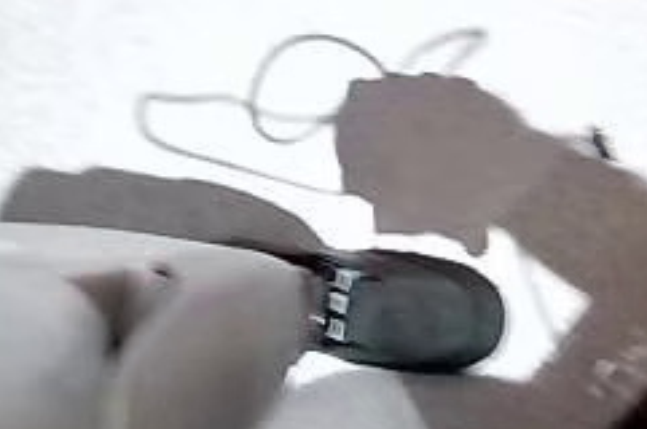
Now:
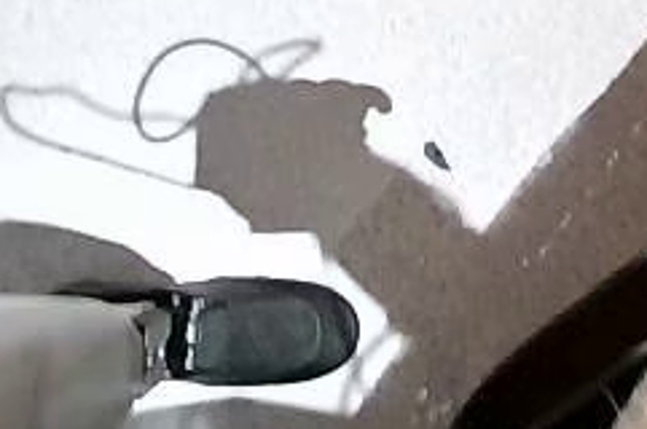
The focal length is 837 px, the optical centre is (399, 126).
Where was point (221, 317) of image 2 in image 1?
[373, 291]
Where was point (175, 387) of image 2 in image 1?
[323, 360]
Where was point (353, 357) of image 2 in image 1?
[500, 351]
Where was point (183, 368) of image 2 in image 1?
[334, 340]
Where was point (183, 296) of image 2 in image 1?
[335, 265]
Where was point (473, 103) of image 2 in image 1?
out of view
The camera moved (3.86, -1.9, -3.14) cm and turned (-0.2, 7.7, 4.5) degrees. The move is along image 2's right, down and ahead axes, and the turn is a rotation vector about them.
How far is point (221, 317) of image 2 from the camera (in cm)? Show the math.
Match in image 1: (373, 291)
Lens distortion: small
With the camera's turn undone = (373, 291) rotated by (0.2, -7.7, -4.5) degrees = (273, 296)
Shift in x = 273 - 221 = 52 px
Pixels from centre = 273 - 399 = -126 px
Depth = (focal length * move right - pixels from centre * move ahead) / shift = (837 * 3.86 - (-126) * (-3.14)) / 52 = (3230.82 - 395.64) / 52 = 2835.18 / 52 = 54.5 cm
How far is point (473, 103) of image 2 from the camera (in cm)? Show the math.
Match in image 1: out of view, so can't triangulate
Depth by eye: about 60.9 cm
